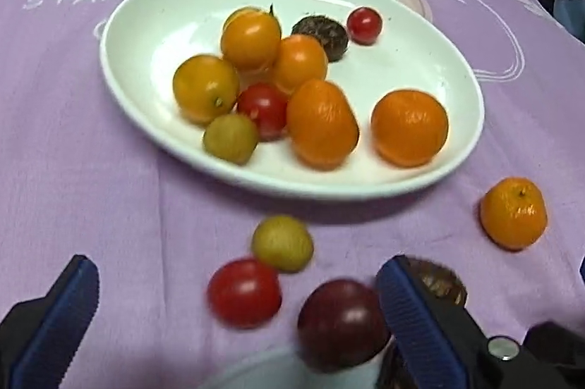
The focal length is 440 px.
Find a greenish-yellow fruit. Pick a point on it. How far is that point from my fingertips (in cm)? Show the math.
Where the fingertips would meet: at (235, 256), depth ≈ 13.1 cm
Greenish-yellow fruit: at (231, 138), depth ≈ 20.9 cm
Ahead = object depth - fingertip depth = 20.9 - 13.1 = 7.8 cm
Right of the fingertips ≈ -0.2 cm
Down from the fingertips ≈ -3.7 cm
Straight-line distance = sqrt(ahead^2 + right^2 + down^2) = sqrt(7.8^2 + (-0.2)^2 + (-3.7)^2) = 8.6 cm
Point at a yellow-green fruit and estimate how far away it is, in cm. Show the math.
Pixel: (281, 242)
Opposite edges: (257, 227), (311, 259)
Apparent size = sqrt((311 - 257)^2 + (259 - 227)^2) = 63 px
Real size ≈ 2.8 cm
Depth = focal length * real size / apparent size = 440 * 2.8 / 63 = 19.6 cm
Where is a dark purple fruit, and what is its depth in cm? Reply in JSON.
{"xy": [341, 323], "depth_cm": 14.8}
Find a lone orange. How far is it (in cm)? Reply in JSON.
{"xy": [513, 212], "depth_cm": 20.3}
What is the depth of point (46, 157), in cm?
22.2
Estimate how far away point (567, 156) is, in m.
0.264
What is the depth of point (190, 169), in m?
0.228
